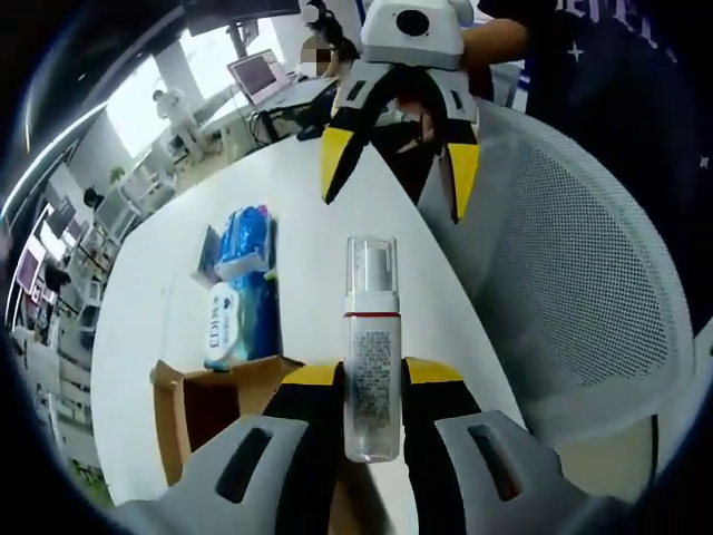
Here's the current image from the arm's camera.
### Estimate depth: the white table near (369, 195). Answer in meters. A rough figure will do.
around 0.44 meters

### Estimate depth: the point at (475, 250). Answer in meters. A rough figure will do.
around 0.32 meters

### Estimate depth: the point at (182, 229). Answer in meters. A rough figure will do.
around 0.54 meters

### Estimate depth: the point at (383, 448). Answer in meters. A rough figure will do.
around 0.09 meters

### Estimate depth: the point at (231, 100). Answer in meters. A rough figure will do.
around 2.01 meters

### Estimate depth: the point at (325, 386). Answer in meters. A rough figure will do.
around 0.08 meters

